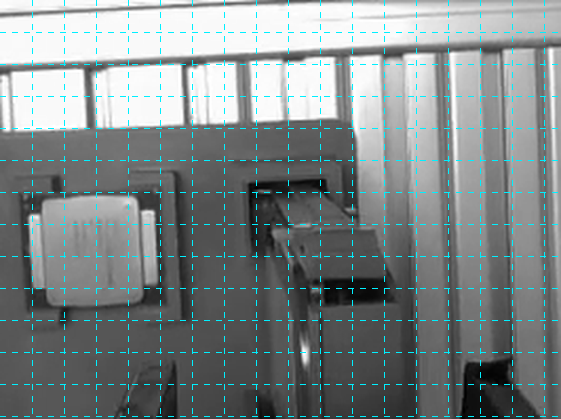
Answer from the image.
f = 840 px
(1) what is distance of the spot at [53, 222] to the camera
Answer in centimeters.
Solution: About 31.5 cm
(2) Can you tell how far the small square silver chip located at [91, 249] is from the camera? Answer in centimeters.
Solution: About 31.7 cm
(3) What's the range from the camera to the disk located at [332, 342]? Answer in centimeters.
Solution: About 18.0 cm
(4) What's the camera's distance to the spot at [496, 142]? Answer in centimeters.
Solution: About 34.0 cm
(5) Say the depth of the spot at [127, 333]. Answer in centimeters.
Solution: About 33.3 cm
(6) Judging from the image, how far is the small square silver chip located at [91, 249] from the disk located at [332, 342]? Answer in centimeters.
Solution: About 16.1 cm
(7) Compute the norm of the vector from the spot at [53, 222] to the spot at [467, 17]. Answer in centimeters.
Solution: About 18.1 cm
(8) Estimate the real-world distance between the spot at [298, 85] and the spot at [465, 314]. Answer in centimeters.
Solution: About 11.4 cm
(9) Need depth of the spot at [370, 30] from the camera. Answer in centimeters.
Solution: About 33.1 cm
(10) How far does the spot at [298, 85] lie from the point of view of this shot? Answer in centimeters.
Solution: About 33.4 cm
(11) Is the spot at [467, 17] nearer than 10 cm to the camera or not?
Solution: No
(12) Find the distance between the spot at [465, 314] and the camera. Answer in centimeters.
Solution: About 34.4 cm
